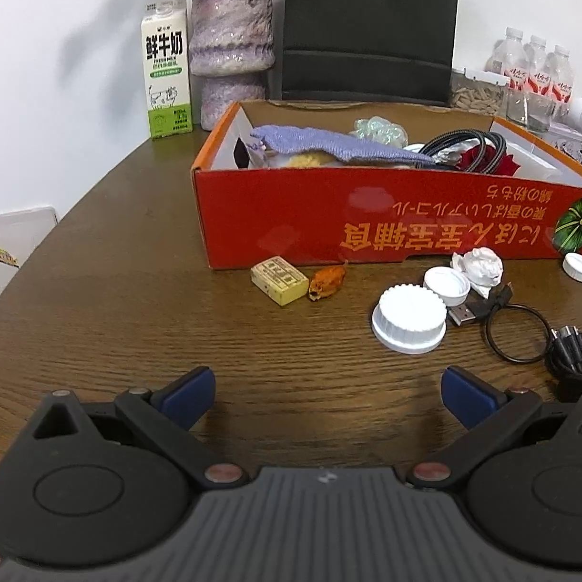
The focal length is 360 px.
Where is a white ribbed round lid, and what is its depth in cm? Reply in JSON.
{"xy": [409, 314], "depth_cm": 18.4}
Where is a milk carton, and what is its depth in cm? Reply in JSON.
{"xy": [163, 25], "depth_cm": 39.9}
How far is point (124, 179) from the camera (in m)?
0.37
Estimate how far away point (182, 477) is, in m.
0.06
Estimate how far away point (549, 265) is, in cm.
25.6
